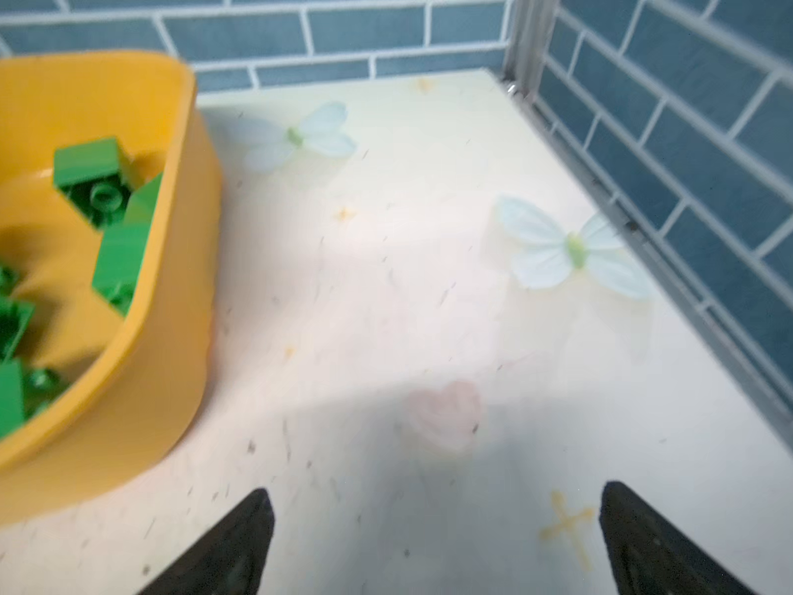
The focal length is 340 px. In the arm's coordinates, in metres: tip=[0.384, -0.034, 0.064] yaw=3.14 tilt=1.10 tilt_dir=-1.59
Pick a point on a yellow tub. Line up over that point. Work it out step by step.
Yellow tub: at (129, 95)
Where the gripper would land: (425, 524)
Error right in the picture ≈ -0.196 m
Error up in the picture ≈ 0.223 m
Picture right, in the arm's axes = (cos(yaw), sin(yaw)) = (cos(3.14), sin(3.14)) = (-1.000, 0.002)
Picture up, in the arm's axes = (-sin(yaw), cos(yaw)) = (-0.002, -1.000)
Move = error right · picture right + error up · picture up = -0.196 · (-1.000, 0.002) + 0.223 · (-0.002, -1.000) = (0.196, -0.223) m
Target = tip + move = (0.384, -0.034) + (0.196, -0.223) = (0.580, -0.257) m
Length of the move = √(0.196² + (-0.223)²) = 0.297 m
Lined up already (within 0.02 m)? 0.297 ≥ 0.02, so no
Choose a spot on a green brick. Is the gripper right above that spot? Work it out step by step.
Green brick: at (125, 238)
Where the gripper would land: (425, 524)
Error right in the picture ≈ -0.152 m
Error up in the picture ≈ 0.113 m
Picture right, in the arm's axes = (cos(yaw), sin(yaw)) = (cos(3.14), sin(3.14)) = (-1.000, 0.002)
Picture up, in the arm's axes = (-sin(yaw), cos(yaw)) = (-0.002, -1.000)
Move = error right · picture right + error up · picture up = -0.152 · (-1.000, 0.002) + 0.113 · (-0.002, -1.000) = (0.152, -0.113) m
Target = tip + move = (0.384, -0.034) + (0.152, -0.113) = (0.536, -0.147) m
Length of the move = √(0.152² + (-0.113)²) = 0.189 m
Lined up (within 0.02 m)? 0.189 ≥ 0.02, so no
